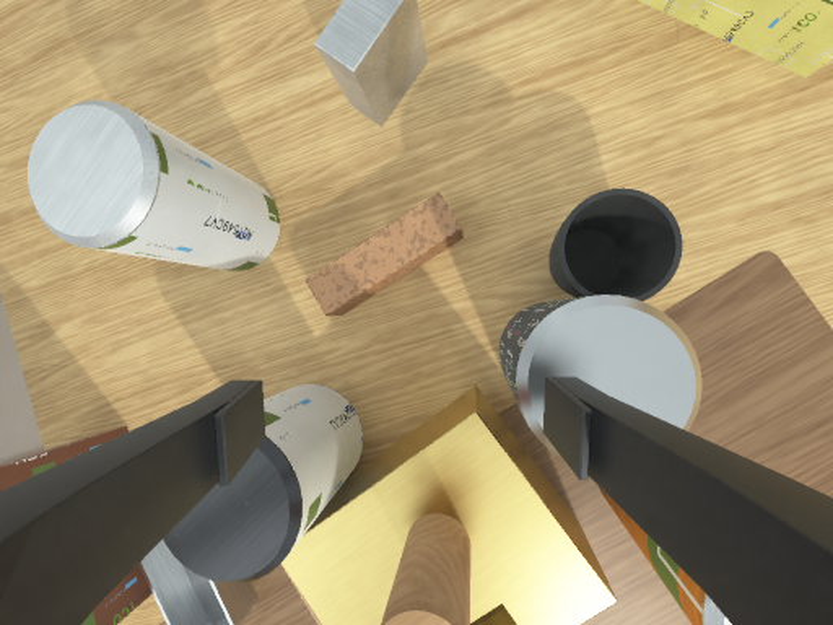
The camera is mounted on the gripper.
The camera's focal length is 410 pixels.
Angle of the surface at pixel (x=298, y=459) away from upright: 1 degree
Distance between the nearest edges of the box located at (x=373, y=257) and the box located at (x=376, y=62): 70 mm
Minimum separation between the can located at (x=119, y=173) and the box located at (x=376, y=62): 85 mm
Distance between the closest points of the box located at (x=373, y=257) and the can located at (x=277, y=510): 51 mm
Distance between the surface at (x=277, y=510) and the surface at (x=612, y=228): 238 mm
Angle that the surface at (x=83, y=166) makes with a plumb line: 90 degrees
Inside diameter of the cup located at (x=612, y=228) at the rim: 52 mm
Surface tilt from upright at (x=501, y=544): 90 degrees
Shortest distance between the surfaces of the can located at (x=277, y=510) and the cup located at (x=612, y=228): 154 mm
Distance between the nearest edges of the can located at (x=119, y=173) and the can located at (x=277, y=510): 90 mm
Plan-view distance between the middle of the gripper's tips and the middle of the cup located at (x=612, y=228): 111 mm
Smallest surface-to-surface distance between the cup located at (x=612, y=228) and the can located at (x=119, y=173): 180 mm
